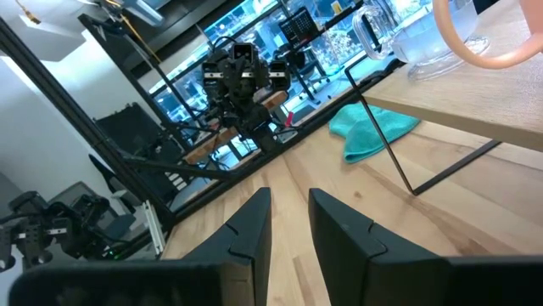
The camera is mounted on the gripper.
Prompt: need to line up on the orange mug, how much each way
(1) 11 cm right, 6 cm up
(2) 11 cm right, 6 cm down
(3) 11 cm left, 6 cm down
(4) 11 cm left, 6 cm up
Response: 1

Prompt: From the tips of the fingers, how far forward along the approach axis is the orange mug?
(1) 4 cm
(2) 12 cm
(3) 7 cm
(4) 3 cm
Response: 1

